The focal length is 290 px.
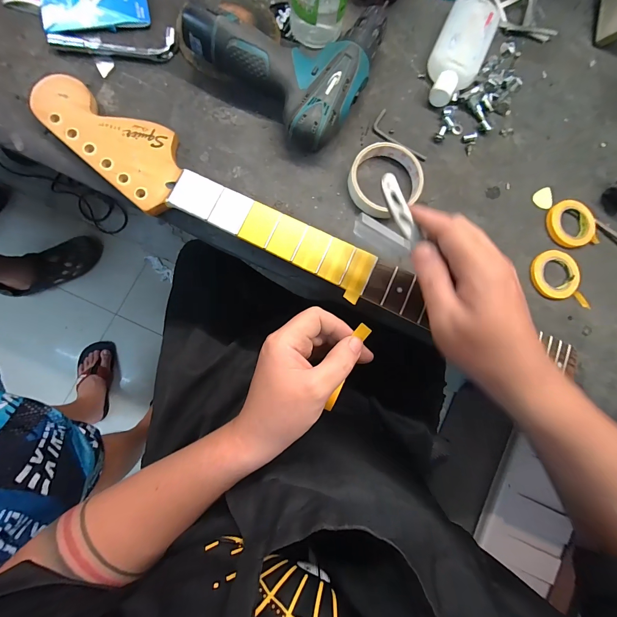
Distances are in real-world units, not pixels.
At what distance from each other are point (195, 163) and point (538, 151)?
1.422 ft

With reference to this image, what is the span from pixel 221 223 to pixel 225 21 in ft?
0.661

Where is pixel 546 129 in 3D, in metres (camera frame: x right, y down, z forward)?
(0.316, -0.237, 0.387)

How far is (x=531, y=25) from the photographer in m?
0.397

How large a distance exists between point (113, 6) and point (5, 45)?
0.413 feet

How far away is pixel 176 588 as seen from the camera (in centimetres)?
21.0

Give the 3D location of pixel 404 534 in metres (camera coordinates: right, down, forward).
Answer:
(0.081, 0.190, 0.245)

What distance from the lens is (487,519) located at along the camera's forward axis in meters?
0.695

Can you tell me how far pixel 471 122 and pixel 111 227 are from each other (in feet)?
3.722

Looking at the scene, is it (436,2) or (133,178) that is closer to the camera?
(133,178)

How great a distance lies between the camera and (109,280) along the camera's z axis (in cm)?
104.5

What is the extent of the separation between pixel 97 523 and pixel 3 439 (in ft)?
0.711

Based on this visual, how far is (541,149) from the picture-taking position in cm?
38.2

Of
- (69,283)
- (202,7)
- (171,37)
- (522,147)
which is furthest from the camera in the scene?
(69,283)

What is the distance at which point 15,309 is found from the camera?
1.150 m

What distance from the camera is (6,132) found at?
319 mm

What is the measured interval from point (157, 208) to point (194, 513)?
30.5cm

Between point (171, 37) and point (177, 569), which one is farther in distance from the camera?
point (171, 37)

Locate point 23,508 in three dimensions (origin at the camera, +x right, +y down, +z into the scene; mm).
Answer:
(-335, 235, 343)

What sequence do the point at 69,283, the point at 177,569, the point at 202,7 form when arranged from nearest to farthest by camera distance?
1. the point at 177,569
2. the point at 202,7
3. the point at 69,283

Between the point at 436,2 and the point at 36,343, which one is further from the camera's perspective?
the point at 36,343

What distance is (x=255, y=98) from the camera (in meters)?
0.354

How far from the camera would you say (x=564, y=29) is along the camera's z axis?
1.348 feet
